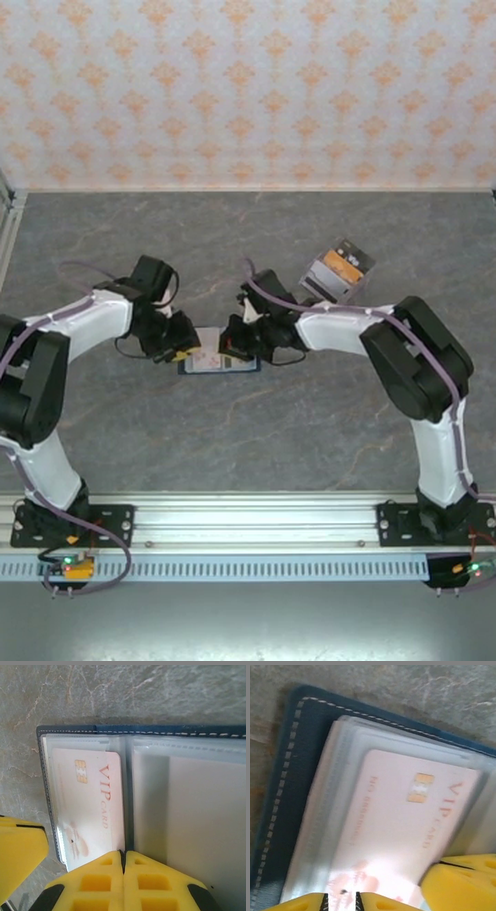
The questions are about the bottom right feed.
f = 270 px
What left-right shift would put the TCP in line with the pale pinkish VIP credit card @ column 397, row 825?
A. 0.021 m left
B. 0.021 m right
B
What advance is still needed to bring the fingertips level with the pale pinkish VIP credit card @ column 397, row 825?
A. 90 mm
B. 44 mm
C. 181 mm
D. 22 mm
D
